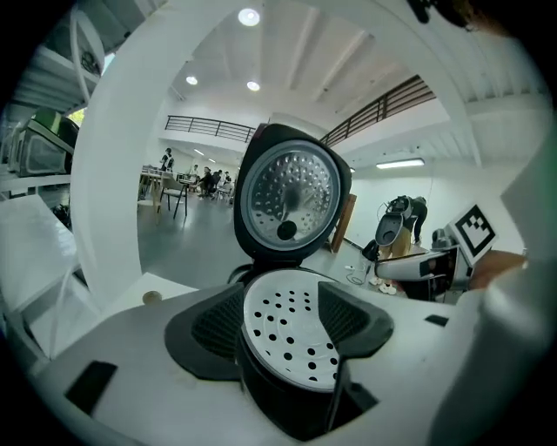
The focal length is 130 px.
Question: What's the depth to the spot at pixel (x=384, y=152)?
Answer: Looking through the camera, the spot at pixel (x=384, y=152) is about 2.290 m away.

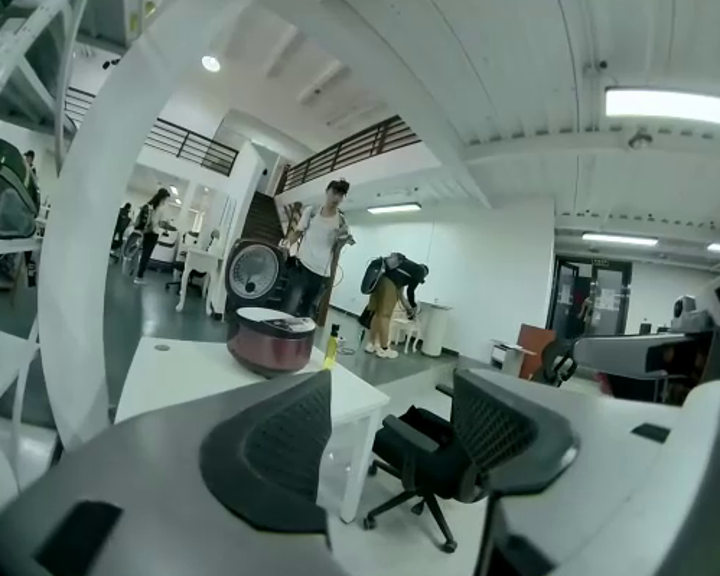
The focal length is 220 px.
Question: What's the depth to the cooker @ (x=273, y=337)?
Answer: Looking through the camera, the cooker @ (x=273, y=337) is about 0.676 m away.

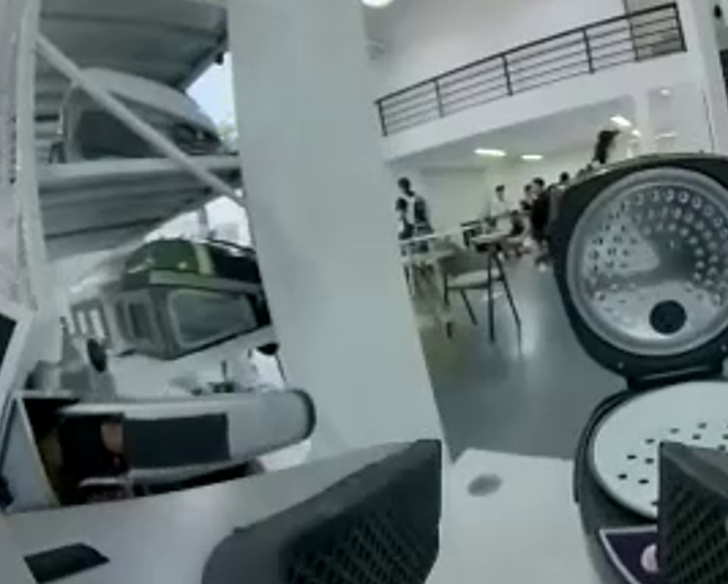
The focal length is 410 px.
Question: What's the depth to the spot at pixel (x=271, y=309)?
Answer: Looking through the camera, the spot at pixel (x=271, y=309) is about 1.008 m away.

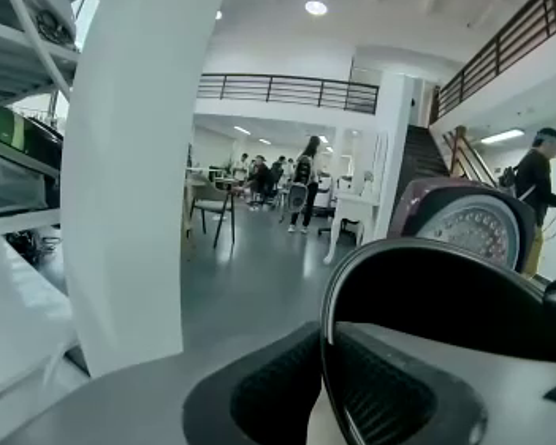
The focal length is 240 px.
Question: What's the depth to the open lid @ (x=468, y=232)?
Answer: Looking through the camera, the open lid @ (x=468, y=232) is about 0.249 m away.

